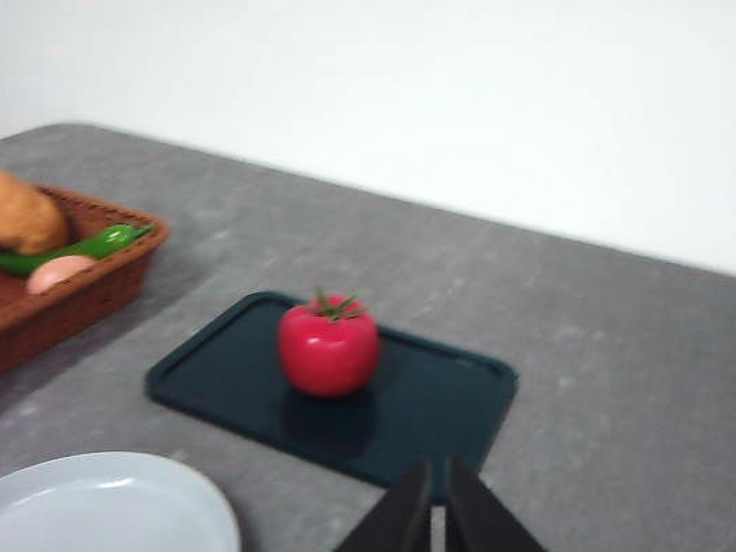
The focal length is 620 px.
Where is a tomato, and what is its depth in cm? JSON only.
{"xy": [329, 346], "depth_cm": 44.6}
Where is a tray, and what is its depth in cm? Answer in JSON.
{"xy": [424, 399], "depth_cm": 49.4}
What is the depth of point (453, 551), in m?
0.106
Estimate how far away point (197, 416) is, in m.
0.460
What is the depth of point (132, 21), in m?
0.833
